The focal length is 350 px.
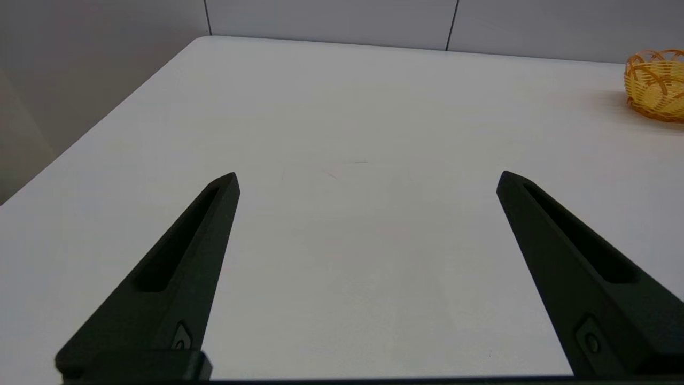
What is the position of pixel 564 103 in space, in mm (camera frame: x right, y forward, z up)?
(301, 474, 130)

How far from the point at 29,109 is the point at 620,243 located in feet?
3.258

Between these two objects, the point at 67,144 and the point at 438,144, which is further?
the point at 67,144

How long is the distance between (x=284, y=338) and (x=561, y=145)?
36.3cm

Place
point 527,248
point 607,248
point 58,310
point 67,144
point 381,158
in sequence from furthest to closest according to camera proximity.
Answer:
point 67,144 → point 381,158 → point 58,310 → point 527,248 → point 607,248

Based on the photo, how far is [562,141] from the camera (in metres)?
0.391

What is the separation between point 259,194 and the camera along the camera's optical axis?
0.295m

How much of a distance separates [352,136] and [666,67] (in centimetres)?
40.2

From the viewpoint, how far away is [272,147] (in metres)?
0.350

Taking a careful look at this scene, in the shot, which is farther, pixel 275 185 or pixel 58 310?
pixel 275 185

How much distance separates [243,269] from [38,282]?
0.418ft

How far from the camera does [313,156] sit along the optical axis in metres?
0.342

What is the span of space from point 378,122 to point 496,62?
322mm

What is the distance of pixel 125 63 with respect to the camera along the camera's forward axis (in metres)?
0.628

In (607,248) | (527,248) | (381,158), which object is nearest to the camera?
(607,248)

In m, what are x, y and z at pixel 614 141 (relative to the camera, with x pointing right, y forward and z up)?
(0.308, 0.394, 0.064)

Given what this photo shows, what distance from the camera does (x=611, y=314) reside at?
6.8 cm

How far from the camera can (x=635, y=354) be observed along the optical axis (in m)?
0.062

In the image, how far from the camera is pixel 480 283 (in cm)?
23.5

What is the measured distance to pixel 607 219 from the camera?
290mm

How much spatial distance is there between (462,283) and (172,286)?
203 millimetres

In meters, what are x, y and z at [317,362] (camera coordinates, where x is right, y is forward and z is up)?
(-0.016, 0.187, -0.090)

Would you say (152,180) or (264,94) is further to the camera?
(264,94)
